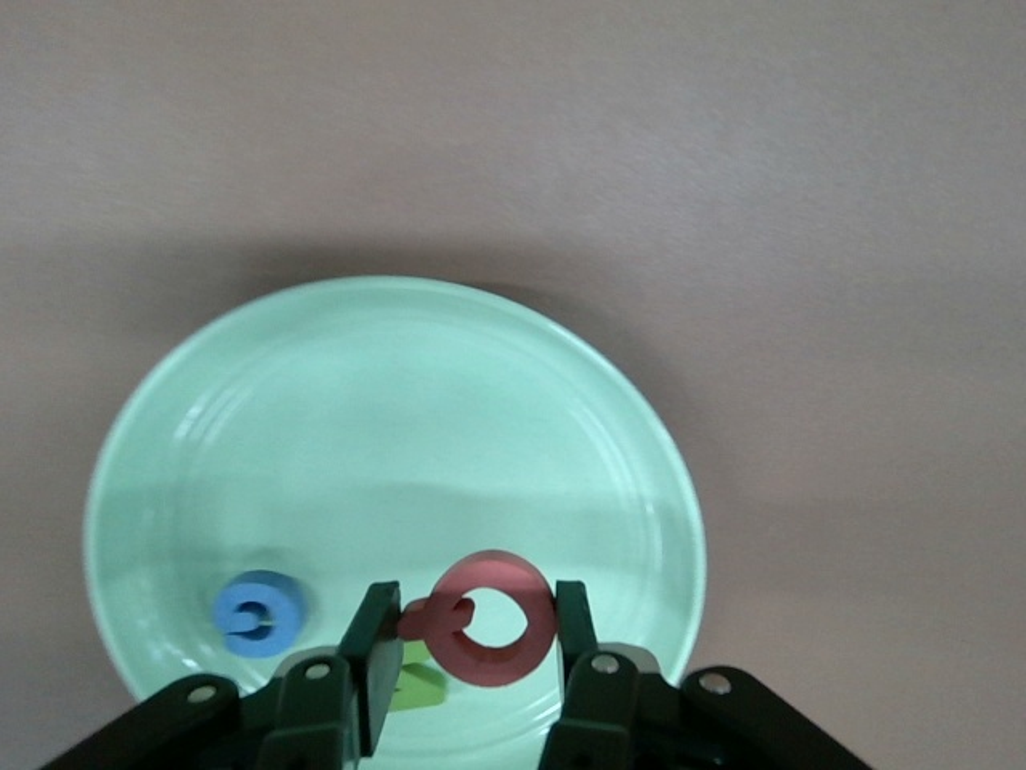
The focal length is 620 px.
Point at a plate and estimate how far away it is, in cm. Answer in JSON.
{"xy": [350, 433], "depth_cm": 20.8}
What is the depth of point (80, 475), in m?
0.22
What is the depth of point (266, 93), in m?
0.19
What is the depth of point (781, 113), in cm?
18.7
